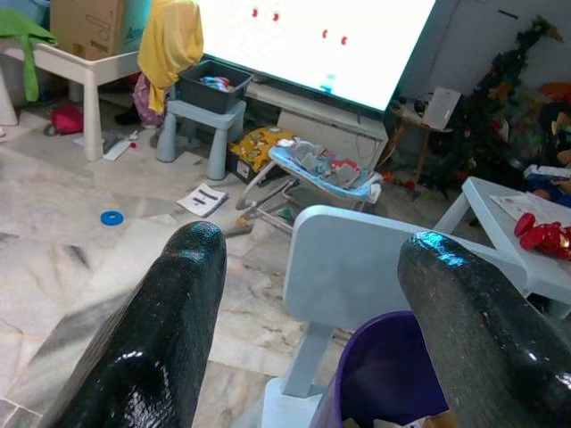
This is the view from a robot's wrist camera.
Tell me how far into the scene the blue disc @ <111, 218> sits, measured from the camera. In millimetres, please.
1247

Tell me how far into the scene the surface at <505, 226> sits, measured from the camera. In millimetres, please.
1031

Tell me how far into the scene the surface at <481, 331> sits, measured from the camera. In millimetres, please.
65

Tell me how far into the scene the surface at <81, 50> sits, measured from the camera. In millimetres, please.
1336

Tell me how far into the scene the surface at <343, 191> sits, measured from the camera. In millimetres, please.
1139

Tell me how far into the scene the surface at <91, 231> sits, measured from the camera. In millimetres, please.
1177

